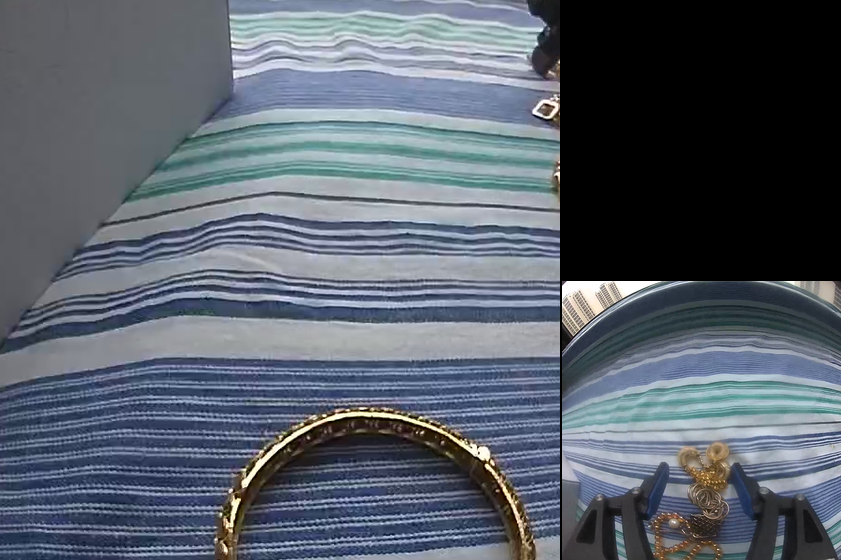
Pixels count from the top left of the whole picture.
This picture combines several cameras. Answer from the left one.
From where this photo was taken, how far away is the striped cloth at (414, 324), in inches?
roughly 6.1 in
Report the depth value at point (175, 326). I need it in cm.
roughly 15.9 cm
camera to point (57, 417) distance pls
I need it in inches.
roughly 5.4 in
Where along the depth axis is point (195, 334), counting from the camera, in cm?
roughly 15.6 cm
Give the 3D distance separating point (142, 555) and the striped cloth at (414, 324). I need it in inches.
roughly 3.6 in
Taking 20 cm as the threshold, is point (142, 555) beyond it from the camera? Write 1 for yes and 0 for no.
0
